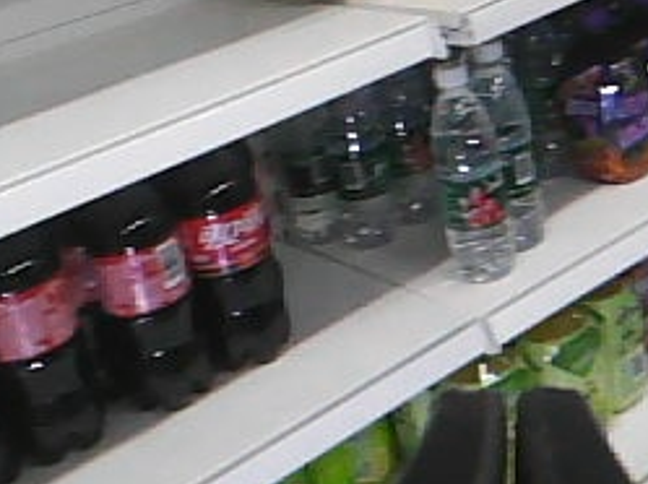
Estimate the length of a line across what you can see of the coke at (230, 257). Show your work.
Real span ≈ 7.3 cm
Edge pixels: (190, 267), (271, 247)
Span in pixels = √((271 - 190)² + (267 - 247)²) = 83 px
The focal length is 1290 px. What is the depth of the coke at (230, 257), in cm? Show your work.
Depth = focal length · real span / span in pixels = 1290 · 7.3 / 83 = 113.5 cm
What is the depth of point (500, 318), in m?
1.229
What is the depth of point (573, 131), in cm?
146.1
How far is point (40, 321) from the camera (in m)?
1.035
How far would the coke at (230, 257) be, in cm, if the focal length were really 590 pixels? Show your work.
Depth = focal length · real span / span in pixels = 590 · 7.3 / 83 = 51.9 cm
